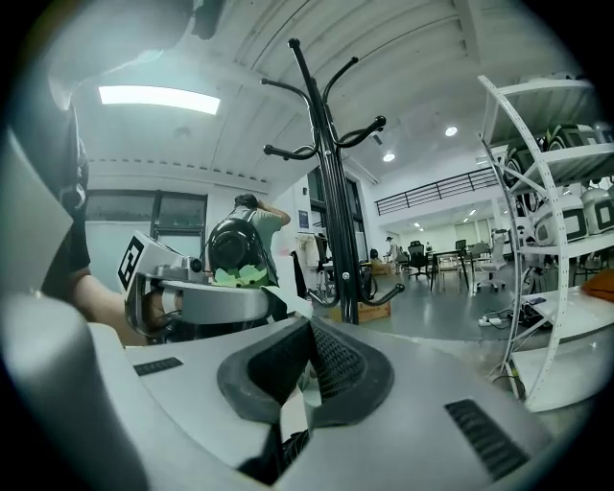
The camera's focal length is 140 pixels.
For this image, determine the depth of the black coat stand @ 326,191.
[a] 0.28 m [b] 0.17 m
[a] 0.28 m

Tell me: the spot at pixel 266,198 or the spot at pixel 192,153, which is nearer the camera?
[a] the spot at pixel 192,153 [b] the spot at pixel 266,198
[a] the spot at pixel 192,153

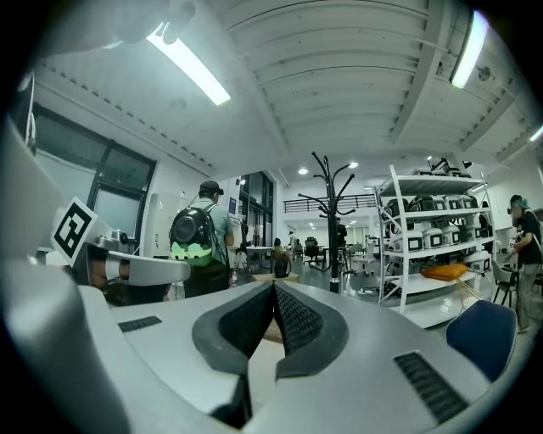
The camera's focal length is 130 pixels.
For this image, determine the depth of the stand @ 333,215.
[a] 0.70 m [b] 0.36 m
[a] 0.70 m

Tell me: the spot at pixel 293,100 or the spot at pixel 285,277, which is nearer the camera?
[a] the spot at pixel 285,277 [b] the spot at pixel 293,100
[b] the spot at pixel 293,100

